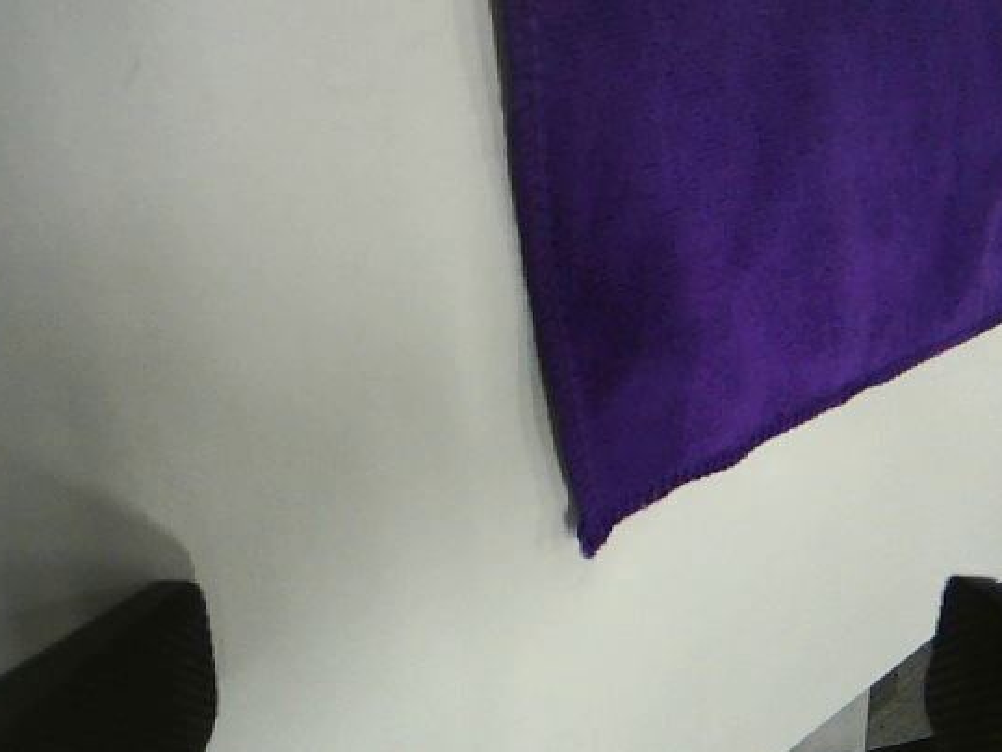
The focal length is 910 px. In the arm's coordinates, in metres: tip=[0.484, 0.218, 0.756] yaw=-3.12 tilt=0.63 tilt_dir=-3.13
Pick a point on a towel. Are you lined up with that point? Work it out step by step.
Towel: pixel (782, 199)
Where the gripper would land, going straight down: (436, 535)
Offset right in the image: about 0.079 m
Offset up in the image: about 0.047 m
Image right, in the arm's axes = (cos(yaw), sin(yaw)) = (cos(-3.12), sin(-3.12)) = (-1.000, -0.022)
Image up, in the arm's axes = (-sin(yaw), cos(yaw)) = (0.022, -1.000)
Move = offset right * image right + offset up * image up = 0.079 * (-1.000, -0.022) + 0.047 * (0.022, -1.000) = (-0.078, -0.049) m
Goal = tip + move = (0.484, 0.218) + (-0.078, -0.049) = (0.406, 0.169) m
Distance to move = sqrt((-0.078)^2 + (-0.049)^2) = 0.092 m
Lined up (within 0.02 m)? 0.092 >= 0.02, so no
